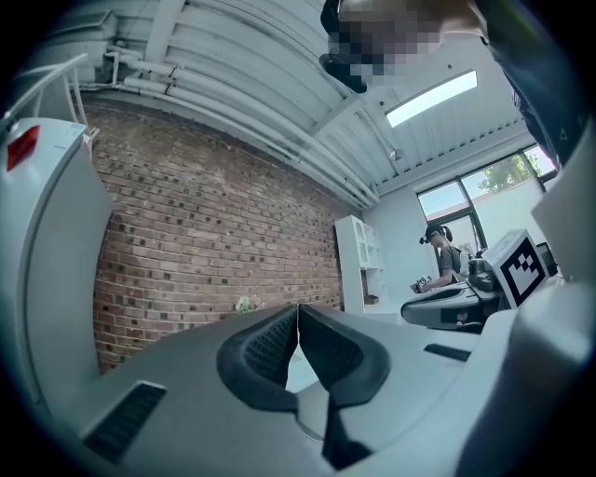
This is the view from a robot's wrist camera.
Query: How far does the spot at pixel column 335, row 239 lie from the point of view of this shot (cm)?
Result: 195 centimetres.
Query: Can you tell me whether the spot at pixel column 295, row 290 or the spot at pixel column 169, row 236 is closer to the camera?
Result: The spot at pixel column 169, row 236, it seems.
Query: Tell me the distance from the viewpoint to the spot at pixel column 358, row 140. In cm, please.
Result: Approximately 171 centimetres.
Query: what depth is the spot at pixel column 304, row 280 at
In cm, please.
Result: Roughly 138 centimetres from the viewpoint.
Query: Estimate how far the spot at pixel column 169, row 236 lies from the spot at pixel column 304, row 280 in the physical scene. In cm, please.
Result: approx 119 centimetres
